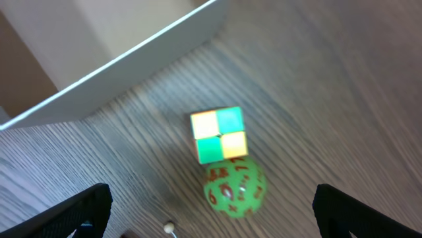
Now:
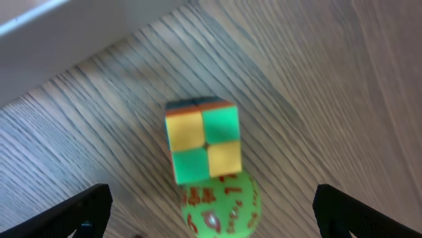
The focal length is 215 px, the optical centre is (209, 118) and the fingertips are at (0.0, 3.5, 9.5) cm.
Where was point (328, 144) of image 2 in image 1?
[325, 143]
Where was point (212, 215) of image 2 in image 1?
[227, 186]
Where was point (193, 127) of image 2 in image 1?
[210, 121]
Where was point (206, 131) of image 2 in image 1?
[219, 124]
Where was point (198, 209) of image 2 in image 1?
[216, 183]
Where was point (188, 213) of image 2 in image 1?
[209, 188]
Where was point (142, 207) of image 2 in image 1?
[173, 196]
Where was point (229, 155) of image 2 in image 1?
[237, 141]
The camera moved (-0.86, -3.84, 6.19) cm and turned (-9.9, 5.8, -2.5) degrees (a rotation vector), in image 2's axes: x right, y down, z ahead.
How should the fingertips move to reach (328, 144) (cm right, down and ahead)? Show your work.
In image 1: (325, 143)
Lens distortion: small
Without the rotation = (325, 143) rotated by (9.9, -5.8, 2.5) degrees = (297, 110)
Parallax in y = 110 − 144 = -34 px
Pixels from centre = 110 − 118 = -8 px
Depth = (focal length × move down − pixels from centre × move ahead) ÷ parallax = (215 × (-3.84) − (-8) × 6.19) ÷ (-34) = (-825.6 − (-49.52)) ÷ (-34) = -776.08 ÷ (-34) = 22.8 cm
Right of the camera ≈ 12.8 cm
Down from the camera ≈ 2.8 cm
Offset = (right, down, depth) − fingertips = (12.8, 2.8, 22.8) − (0.0, 3.5, 9.5) = (12.8, -0.7, 13.3) cm
Between the fingers? no
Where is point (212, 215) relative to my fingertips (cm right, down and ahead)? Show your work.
In image 1: (227, 186)
Lens distortion: small
Without the rotation = (227, 186) rotated by (9.9, -5.8, 2.5) degrees = (203, 147)
Parallax in y = 147 − 215 = -68 px
Pixels from centre = 147 − 118 = 29 px
Depth = (focal length × move down − pixels from centre × move ahead) ÷ parallax = (215 × (-3.84) − 29 × 6.19) ÷ (-68) = (-825.6 − 179.51) ÷ (-68) = -1005.11 ÷ (-68) = 14.8 cm
Right of the camera = (x − centre x) × depth ÷ focal length = (212 − 209) × 14.8 ÷ 215 = 0.2 cm
Down from the camera = (y − centre y) × depth ÷ focal length = (215 − 118) × 14.8 ÷ 215 = 6.7 cm
Offset = (right, down, depth) − fingertips = (0.2, 6.7, 14.8) − (0.0, 3.5, 9.5) = (0.2, 3.2, 5.3) cm
Between the fingers? no
